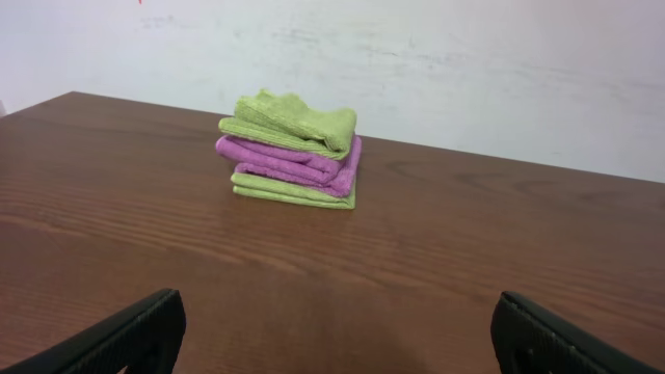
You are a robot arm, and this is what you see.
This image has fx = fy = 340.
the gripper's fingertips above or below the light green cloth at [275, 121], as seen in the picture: below
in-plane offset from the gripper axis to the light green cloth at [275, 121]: 68 millimeters to the left, 30 millimeters down
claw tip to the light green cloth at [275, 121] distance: 320 millimeters
